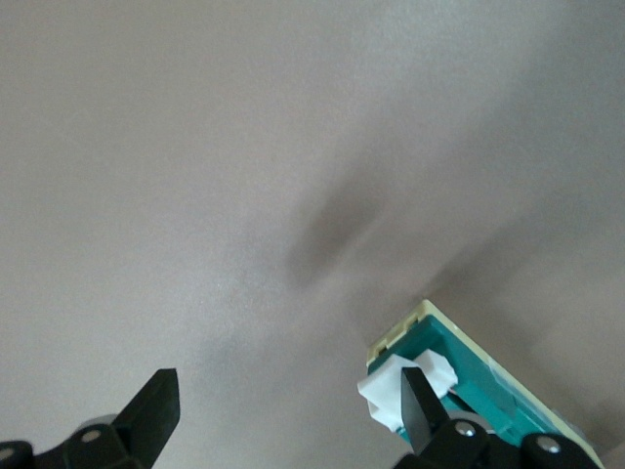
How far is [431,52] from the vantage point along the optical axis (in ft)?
0.54

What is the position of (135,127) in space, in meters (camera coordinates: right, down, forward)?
(-0.096, -0.058, 0.200)

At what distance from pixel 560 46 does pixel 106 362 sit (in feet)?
0.98

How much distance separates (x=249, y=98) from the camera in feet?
0.60

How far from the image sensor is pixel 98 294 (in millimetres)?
232

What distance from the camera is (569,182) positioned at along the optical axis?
165 mm

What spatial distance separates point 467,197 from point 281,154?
9.1 centimetres

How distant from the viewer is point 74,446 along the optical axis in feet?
0.33

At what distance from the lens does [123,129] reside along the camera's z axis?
0.20 meters

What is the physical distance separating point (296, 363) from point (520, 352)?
0.12 m

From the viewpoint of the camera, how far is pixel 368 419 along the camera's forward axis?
215 mm

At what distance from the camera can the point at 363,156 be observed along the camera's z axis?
180 mm

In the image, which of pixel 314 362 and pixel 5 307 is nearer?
pixel 314 362

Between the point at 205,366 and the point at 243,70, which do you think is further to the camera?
the point at 205,366

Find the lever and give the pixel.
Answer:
(395, 392)

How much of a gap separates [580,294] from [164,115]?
223 mm

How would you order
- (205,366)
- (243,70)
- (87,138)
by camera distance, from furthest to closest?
(205,366)
(87,138)
(243,70)

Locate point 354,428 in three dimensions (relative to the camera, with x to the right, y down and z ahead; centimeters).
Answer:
(2.3, 11.2, 21.9)
